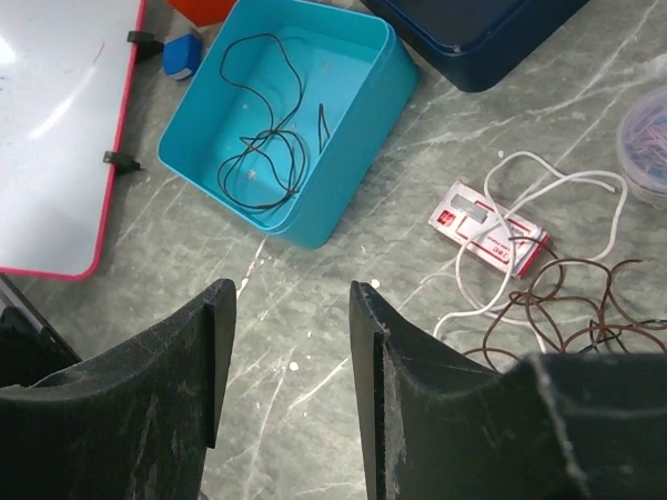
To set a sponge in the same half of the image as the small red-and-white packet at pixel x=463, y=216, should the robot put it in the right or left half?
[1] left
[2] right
[2] right
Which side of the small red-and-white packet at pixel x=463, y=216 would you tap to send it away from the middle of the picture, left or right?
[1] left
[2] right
[1] left
